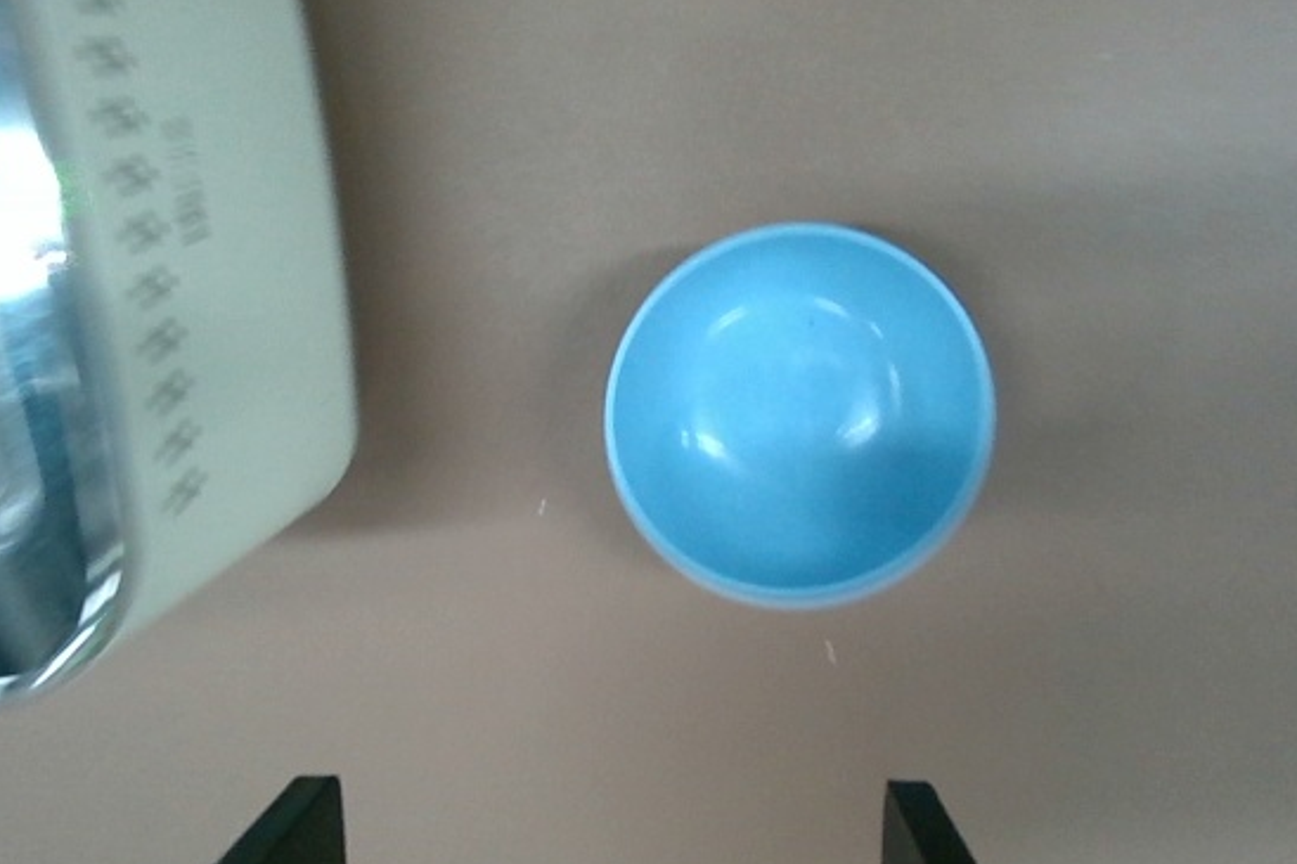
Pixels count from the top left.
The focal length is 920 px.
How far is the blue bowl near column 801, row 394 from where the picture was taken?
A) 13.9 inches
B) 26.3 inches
A
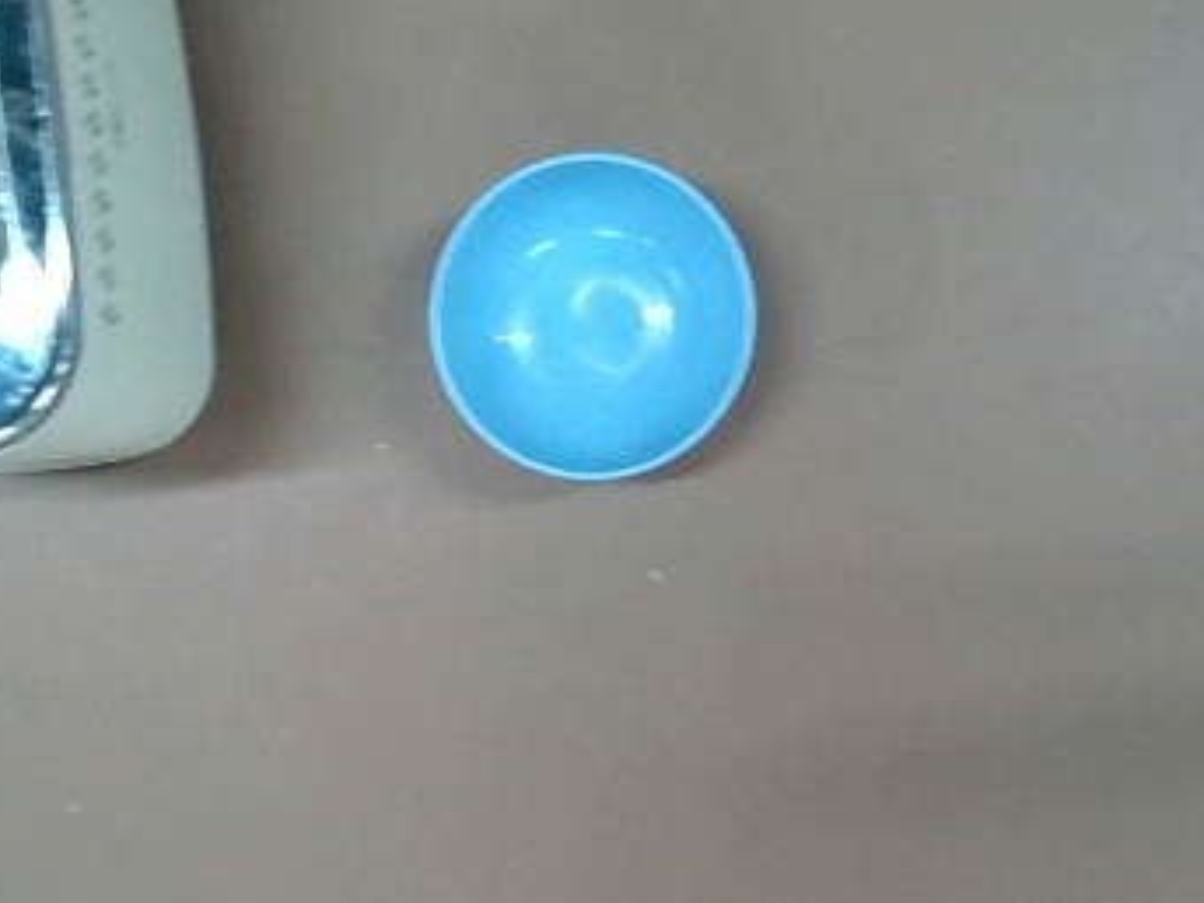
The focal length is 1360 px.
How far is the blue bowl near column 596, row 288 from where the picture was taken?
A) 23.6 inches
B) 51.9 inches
A
